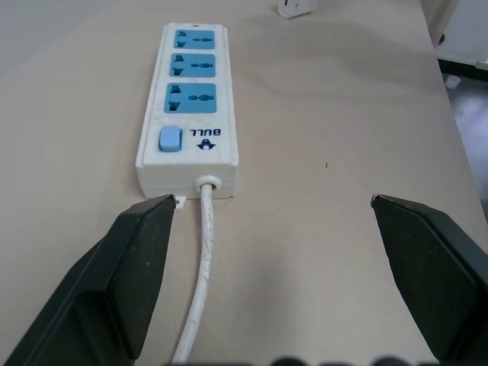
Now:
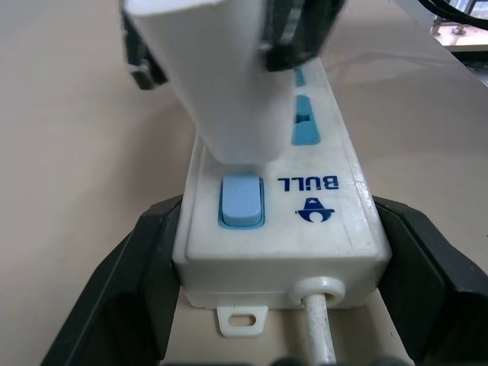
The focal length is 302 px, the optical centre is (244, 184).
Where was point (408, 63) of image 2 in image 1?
[402, 85]
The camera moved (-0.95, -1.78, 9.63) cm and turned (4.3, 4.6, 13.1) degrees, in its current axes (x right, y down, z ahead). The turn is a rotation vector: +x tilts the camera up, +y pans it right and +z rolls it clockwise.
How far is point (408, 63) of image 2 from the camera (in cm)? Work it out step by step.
Same point in image 1: (402, 85)
Lens distortion: small
With the camera's turn undone = (402, 85) rotated by (-4.3, -4.6, -13.1) degrees = (347, 84)
Disparity in x = 347 - 408 = -61 px
Pixels from centre = 347 - 244 = 103 px
Depth = (focal length * move right - pixels from centre * move ahead) / disparity = (302 * (-0.95) - 103 * 9.63) / (-61) = (-286.9 - 991.89) / (-61) = -1278.79 / (-61) = 21.0 cm
